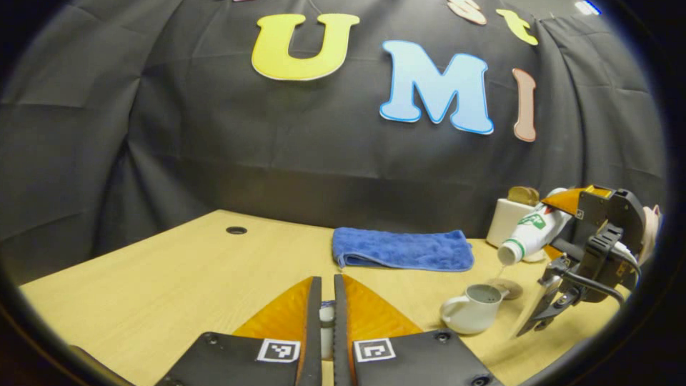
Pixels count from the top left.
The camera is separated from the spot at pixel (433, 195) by 698 mm.
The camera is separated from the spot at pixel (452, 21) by 592 mm.
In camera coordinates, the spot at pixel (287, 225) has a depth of 707 mm.
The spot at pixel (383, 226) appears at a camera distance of 727 mm.
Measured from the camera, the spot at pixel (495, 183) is 684 mm away.
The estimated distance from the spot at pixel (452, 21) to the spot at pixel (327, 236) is 1045 mm.
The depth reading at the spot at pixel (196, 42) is 514 mm.
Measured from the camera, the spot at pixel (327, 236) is 661 mm away.
